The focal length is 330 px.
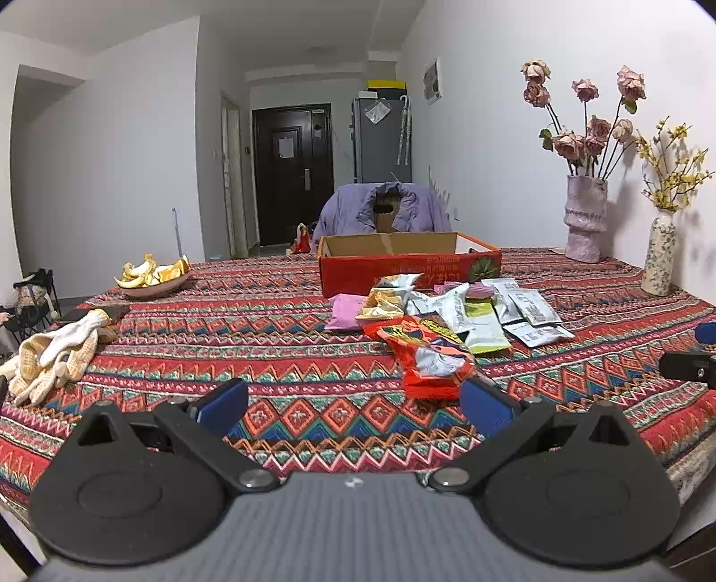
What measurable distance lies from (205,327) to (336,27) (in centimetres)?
361.0

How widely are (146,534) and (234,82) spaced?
14.940 feet

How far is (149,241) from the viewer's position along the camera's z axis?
265.2 centimetres

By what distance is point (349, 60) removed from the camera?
3.629m

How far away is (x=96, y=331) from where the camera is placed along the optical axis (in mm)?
379

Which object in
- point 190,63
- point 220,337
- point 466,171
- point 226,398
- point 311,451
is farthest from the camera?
point 190,63

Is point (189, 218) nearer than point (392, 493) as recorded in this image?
No

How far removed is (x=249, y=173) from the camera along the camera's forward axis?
439.1 cm

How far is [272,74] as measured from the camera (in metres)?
3.810

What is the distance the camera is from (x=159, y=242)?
2.671 m

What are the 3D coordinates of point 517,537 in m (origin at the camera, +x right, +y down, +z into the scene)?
(0.026, 0.038, 0.038)

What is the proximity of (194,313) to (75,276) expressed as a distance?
3474 millimetres

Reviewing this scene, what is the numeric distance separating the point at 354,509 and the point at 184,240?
3115 millimetres

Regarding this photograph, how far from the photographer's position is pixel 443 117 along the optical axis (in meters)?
2.074

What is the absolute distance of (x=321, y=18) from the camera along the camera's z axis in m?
2.419

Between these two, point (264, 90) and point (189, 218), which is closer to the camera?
point (189, 218)

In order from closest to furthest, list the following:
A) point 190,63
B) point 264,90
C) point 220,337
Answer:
point 220,337
point 190,63
point 264,90

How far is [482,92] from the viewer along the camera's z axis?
4.741 ft

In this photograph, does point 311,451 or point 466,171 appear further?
point 466,171

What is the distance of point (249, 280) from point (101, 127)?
311.8 cm

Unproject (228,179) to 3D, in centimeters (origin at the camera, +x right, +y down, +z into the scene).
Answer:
(-153.2, -143.9, 366.4)

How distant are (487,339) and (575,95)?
1.012 meters

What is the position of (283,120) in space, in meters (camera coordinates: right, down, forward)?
(-1.065, -2.603, 4.335)
